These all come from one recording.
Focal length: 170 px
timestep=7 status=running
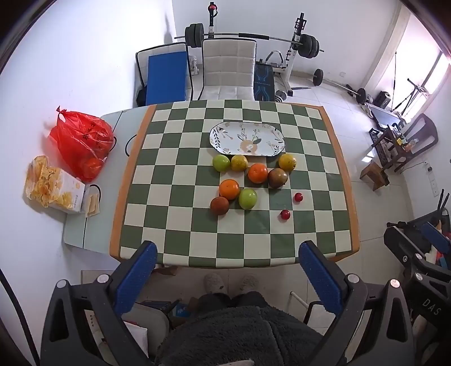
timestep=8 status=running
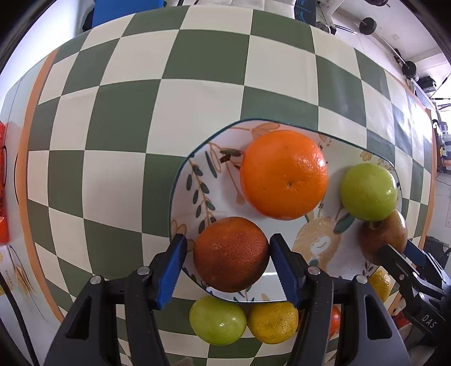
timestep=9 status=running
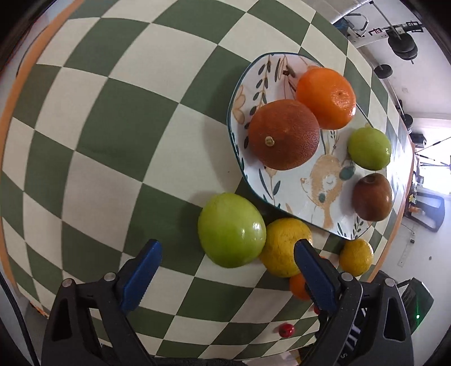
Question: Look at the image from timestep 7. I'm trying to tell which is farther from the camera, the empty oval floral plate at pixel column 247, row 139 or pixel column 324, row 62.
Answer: As for the empty oval floral plate at pixel column 247, row 139 and pixel column 324, row 62, the farther away is pixel column 324, row 62.

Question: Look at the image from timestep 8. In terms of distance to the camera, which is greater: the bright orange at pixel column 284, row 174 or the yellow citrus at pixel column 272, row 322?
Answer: As for the bright orange at pixel column 284, row 174 and the yellow citrus at pixel column 272, row 322, the farther away is the yellow citrus.

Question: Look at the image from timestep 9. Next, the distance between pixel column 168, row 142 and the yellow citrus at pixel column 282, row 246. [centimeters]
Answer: Measured point to point, pixel column 168, row 142 and the yellow citrus at pixel column 282, row 246 are 12.6 cm apart.

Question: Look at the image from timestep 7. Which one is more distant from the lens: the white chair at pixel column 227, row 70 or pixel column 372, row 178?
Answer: Of the white chair at pixel column 227, row 70 and pixel column 372, row 178, the one sitting further away is pixel column 372, row 178.

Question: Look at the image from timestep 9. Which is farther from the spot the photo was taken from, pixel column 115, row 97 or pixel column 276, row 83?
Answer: Measured from the camera, the farther of pixel column 115, row 97 and pixel column 276, row 83 is pixel column 276, row 83.

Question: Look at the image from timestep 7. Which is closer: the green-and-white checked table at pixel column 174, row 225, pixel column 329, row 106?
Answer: Of the green-and-white checked table at pixel column 174, row 225 and pixel column 329, row 106, the shallower in depth is the green-and-white checked table at pixel column 174, row 225.

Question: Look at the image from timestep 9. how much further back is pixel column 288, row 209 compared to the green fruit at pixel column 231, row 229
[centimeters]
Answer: From the viewpoint, pixel column 288, row 209 is farther than the green fruit at pixel column 231, row 229 by approximately 3.1 cm.

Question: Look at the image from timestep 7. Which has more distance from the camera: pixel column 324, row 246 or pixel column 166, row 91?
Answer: Depth comparison of pixel column 166, row 91 and pixel column 324, row 246: the farther is pixel column 166, row 91.

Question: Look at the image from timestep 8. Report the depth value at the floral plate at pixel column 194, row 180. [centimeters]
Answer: The camera is separated from the floral plate at pixel column 194, row 180 by 12.4 cm.

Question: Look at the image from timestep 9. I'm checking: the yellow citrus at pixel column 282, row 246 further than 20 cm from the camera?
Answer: no

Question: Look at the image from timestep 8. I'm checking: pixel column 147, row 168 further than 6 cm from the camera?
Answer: yes

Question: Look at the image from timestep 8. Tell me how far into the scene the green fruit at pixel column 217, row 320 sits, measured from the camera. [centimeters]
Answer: The green fruit at pixel column 217, row 320 has a depth from the camera of 12.0 cm.

